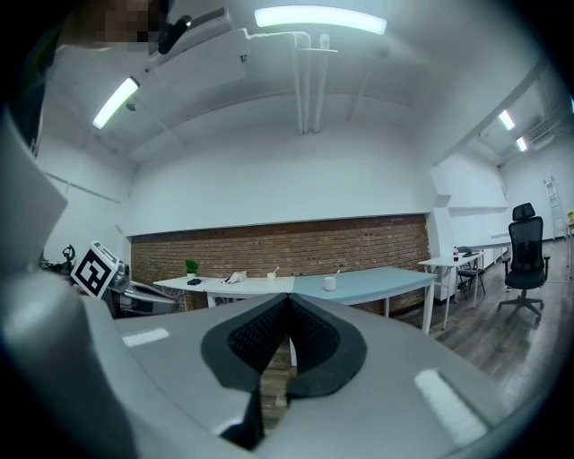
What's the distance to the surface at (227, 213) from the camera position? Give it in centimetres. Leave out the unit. 161
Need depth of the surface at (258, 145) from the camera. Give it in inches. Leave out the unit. 67
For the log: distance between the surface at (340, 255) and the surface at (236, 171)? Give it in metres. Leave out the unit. 1.71
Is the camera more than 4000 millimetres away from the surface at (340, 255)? No.
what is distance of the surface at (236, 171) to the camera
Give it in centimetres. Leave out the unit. 168
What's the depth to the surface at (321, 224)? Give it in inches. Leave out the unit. 64
